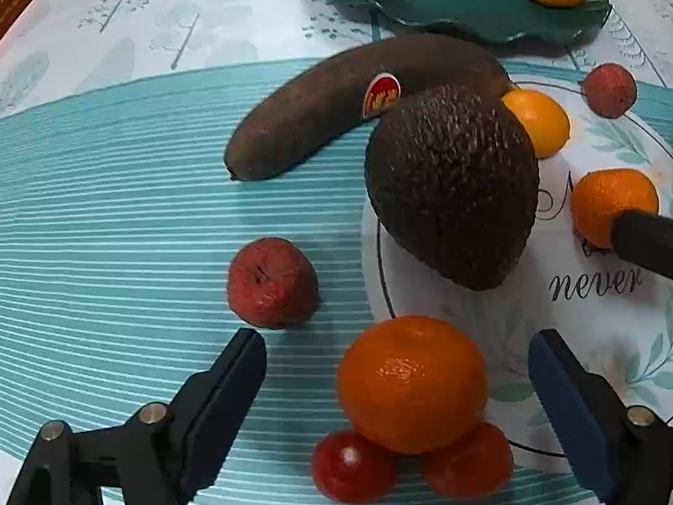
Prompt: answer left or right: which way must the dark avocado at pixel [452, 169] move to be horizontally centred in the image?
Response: left

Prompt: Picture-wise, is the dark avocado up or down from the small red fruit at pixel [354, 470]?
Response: up

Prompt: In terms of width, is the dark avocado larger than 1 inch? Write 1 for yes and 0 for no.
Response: 1

